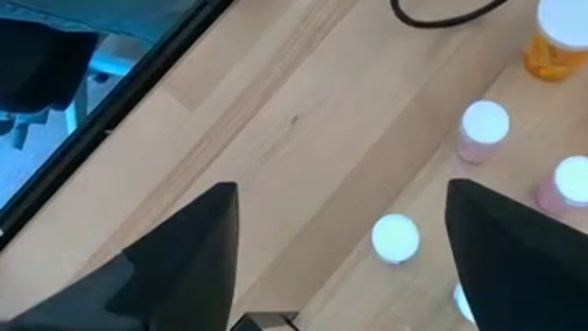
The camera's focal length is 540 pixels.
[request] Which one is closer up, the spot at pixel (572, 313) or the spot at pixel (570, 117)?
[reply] The spot at pixel (572, 313)
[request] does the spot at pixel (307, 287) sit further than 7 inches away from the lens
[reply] Yes
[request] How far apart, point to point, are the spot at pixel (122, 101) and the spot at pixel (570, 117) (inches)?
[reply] Roughly 14.5 inches
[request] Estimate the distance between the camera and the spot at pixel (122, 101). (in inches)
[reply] Roughly 19.1 inches
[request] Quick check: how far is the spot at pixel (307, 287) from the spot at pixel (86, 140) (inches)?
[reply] Roughly 9.4 inches
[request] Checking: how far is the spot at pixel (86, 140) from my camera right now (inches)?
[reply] Roughly 19.1 inches
